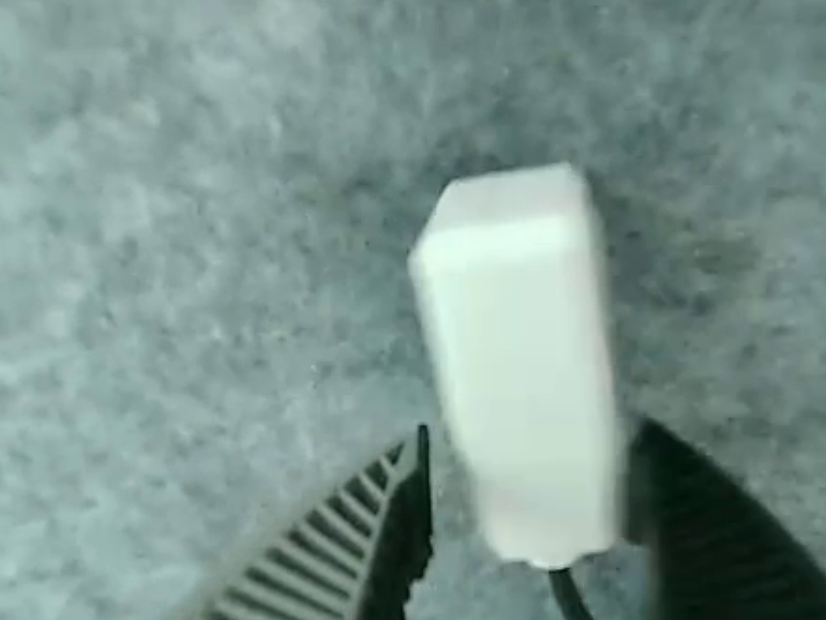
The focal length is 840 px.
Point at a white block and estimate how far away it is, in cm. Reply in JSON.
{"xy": [516, 345], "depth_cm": 10.5}
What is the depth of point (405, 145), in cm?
12.3
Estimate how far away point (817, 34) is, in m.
0.121
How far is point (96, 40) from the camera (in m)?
0.117
